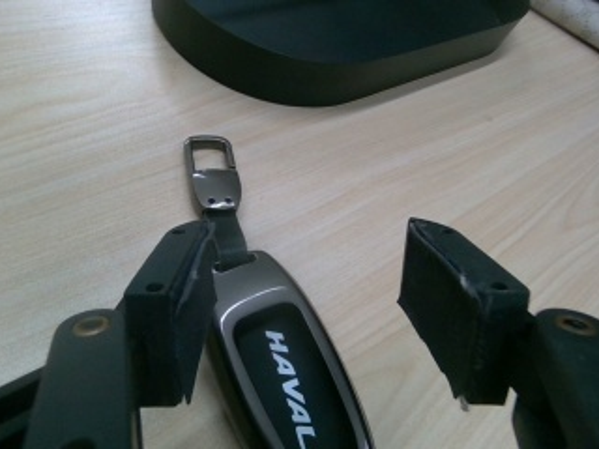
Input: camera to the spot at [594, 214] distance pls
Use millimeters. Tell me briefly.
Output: The spot at [594, 214] lies at roughly 251 mm from the camera.
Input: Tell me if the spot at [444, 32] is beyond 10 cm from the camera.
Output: yes
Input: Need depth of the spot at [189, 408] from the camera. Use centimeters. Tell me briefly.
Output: The z-distance from the camera to the spot at [189, 408] is 12.7 cm.
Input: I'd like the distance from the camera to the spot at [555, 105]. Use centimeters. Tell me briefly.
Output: Along the camera's viewing axis, the spot at [555, 105] is 30.5 cm out.
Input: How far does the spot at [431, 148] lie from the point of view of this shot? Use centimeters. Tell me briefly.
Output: The depth of the spot at [431, 148] is 23.5 cm.
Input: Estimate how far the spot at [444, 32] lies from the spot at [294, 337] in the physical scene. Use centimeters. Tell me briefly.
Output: The distance separating the spot at [294, 337] and the spot at [444, 32] is roughly 27.4 cm.
